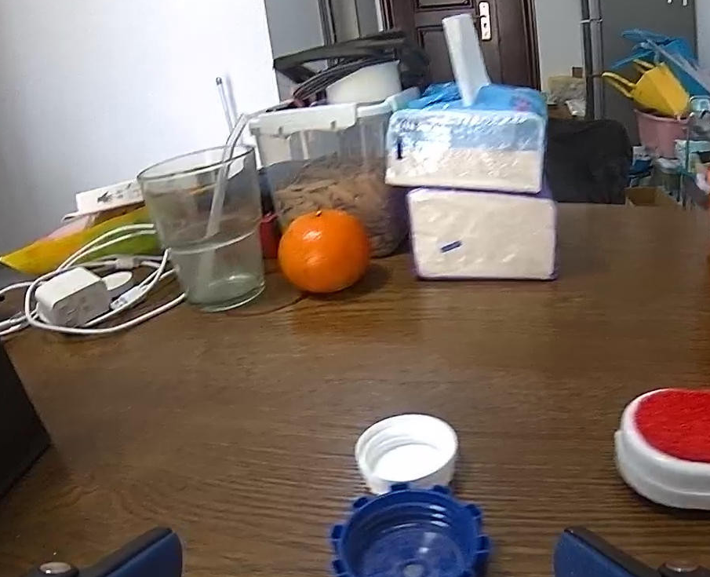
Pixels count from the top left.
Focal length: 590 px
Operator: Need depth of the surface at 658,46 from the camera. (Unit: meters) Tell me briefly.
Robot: From the lens, the surface at 658,46 is about 2.12 m away.
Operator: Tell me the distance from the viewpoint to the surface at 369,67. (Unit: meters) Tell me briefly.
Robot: From the viewpoint of this photo, the surface at 369,67 is 0.43 m away.
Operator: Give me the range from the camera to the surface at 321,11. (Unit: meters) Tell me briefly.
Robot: From where the picture was taken, the surface at 321,11 is about 3.28 m away.
